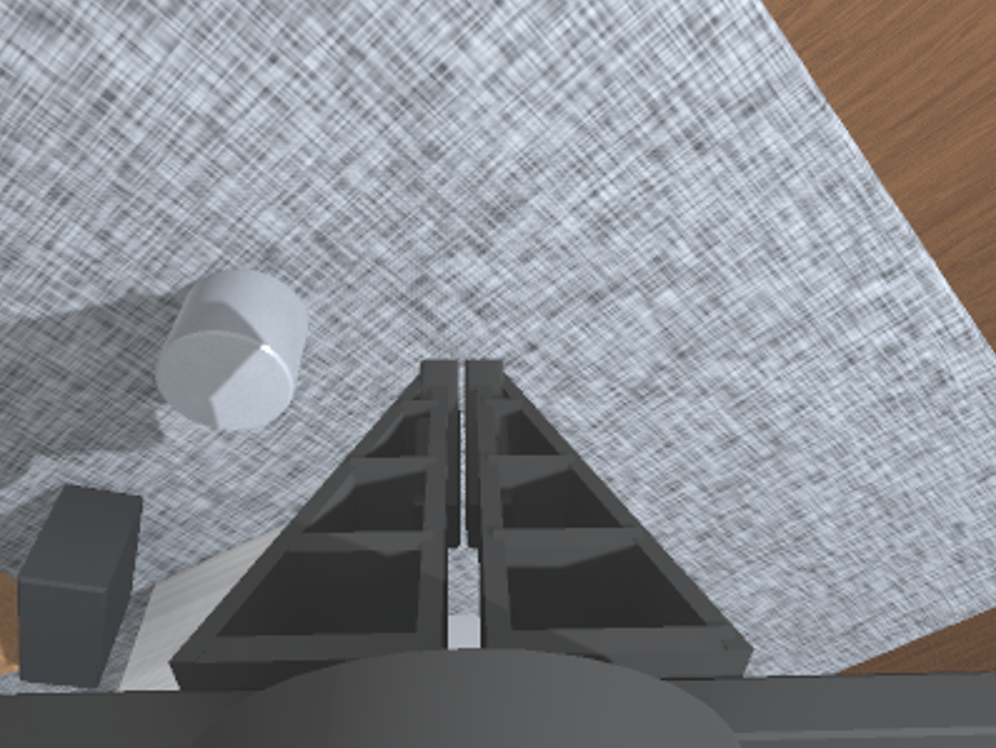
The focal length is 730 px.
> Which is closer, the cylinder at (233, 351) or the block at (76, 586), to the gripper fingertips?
The cylinder.
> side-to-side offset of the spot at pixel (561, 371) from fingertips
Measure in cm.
Right by 3 centimetres.
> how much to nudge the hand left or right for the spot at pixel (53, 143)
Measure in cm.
Left by 10 centimetres.
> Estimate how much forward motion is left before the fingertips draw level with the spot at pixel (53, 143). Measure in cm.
8 centimetres.
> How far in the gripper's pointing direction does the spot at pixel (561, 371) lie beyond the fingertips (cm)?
8 centimetres.
